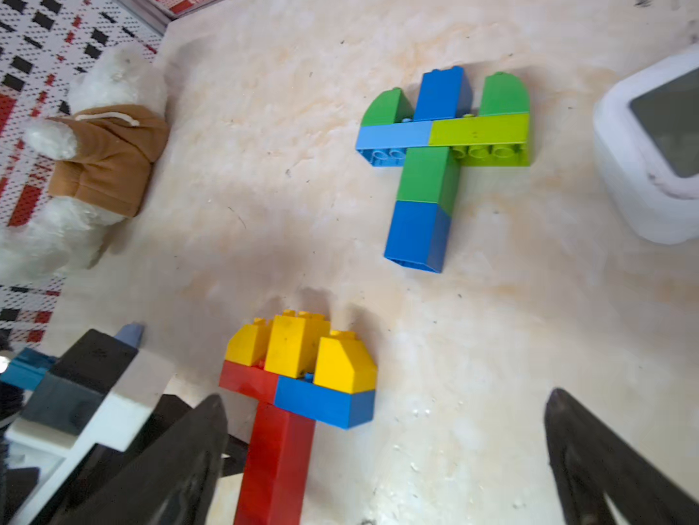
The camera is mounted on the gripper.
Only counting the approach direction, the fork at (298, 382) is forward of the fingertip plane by 3.7 inches.
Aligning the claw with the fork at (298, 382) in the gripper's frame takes 2.2 inches left and 4.0 inches down.
